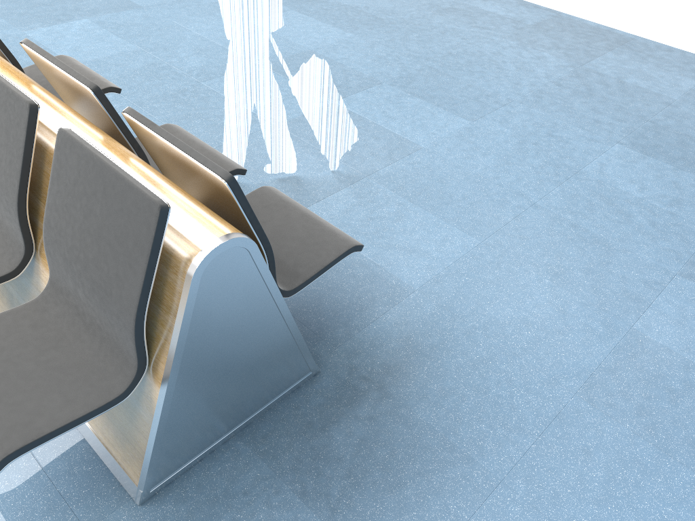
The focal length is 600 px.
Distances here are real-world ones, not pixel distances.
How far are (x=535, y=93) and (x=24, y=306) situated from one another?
139 inches

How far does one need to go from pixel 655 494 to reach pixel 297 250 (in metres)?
1.38

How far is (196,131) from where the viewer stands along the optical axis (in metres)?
3.44

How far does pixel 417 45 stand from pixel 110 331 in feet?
12.5

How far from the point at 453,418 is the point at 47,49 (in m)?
3.81

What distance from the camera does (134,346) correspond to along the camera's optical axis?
1539mm

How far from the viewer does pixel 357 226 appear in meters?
2.85

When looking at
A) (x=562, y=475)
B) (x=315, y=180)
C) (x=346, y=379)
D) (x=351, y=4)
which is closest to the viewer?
(x=562, y=475)

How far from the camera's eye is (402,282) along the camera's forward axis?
2573mm

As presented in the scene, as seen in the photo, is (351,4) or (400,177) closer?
(400,177)

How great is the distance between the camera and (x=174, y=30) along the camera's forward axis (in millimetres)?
4600

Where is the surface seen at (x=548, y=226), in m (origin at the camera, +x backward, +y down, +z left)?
(-2.96, -0.17, -0.99)

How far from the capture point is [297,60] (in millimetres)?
4324

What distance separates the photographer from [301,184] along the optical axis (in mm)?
3095

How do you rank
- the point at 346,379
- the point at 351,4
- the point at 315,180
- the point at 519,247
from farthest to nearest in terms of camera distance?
the point at 351,4 → the point at 315,180 → the point at 519,247 → the point at 346,379

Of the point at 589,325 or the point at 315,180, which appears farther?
the point at 315,180

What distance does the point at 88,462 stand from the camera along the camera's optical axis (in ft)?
6.04

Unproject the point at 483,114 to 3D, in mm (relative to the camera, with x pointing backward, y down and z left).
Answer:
(-3867, -940, -874)

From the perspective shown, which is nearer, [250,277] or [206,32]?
[250,277]

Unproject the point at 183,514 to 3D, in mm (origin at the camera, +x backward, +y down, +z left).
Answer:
(-1738, 734, 473)

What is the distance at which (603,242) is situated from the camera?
2895 millimetres

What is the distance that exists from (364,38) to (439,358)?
3286 millimetres

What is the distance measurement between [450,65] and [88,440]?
142 inches
